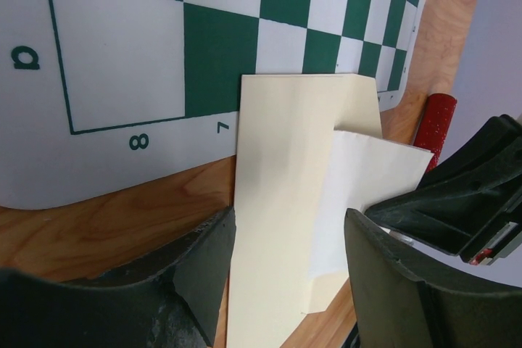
<question>How far is the paper at pixel <294, 106> from me, looking through this camera?</question>
<answer>Around 16.9 centimetres.</answer>
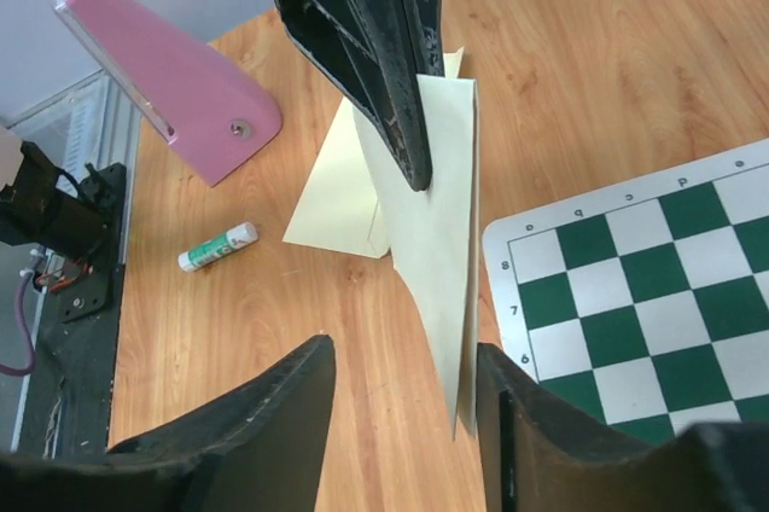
<question>How far is the glue stick from me, looking through this camera?</question>
<answer>Around 49.8 centimetres.</answer>
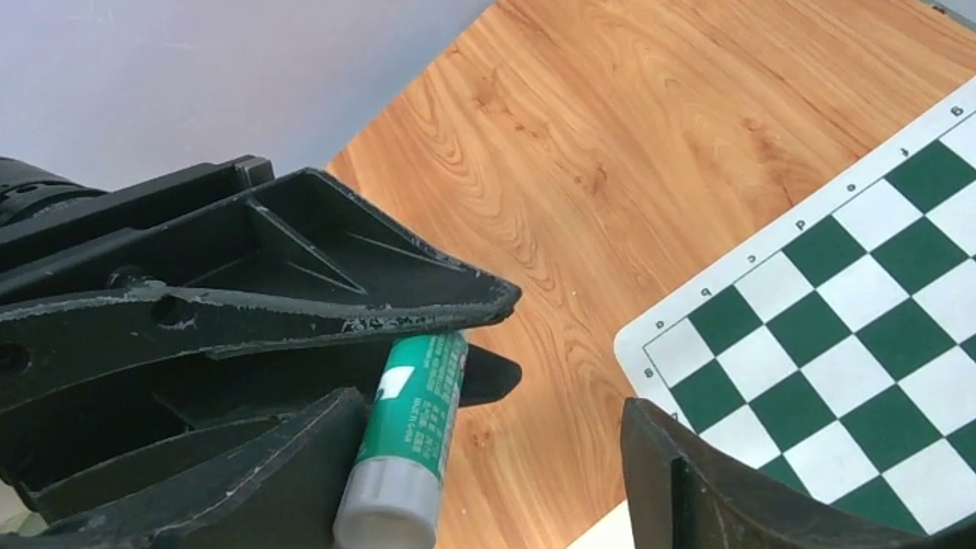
<question>How far is the green-and-white glue stick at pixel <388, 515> from me, looking through this camera?</question>
<answer>Around 12.3 centimetres.</answer>
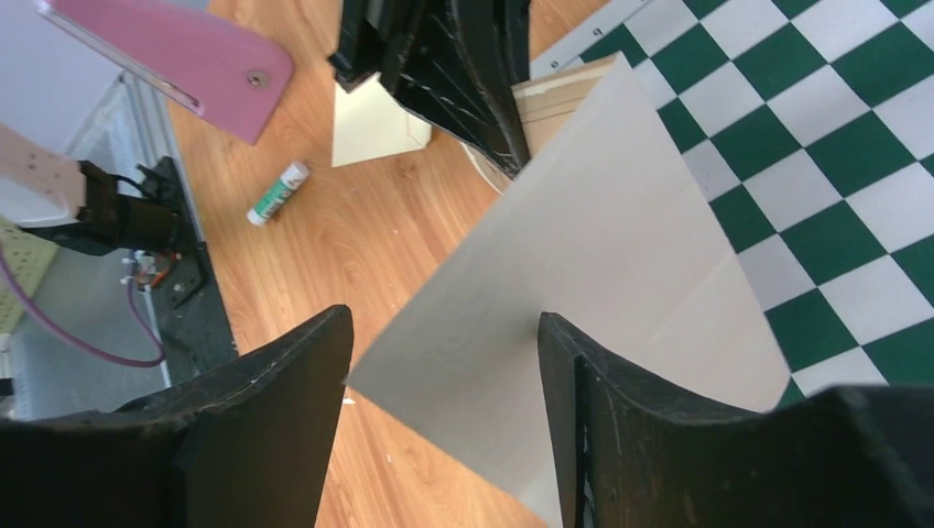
<question>How far is the glue stick from me, looking through this camera?</question>
<answer>Around 47.4 centimetres.</answer>
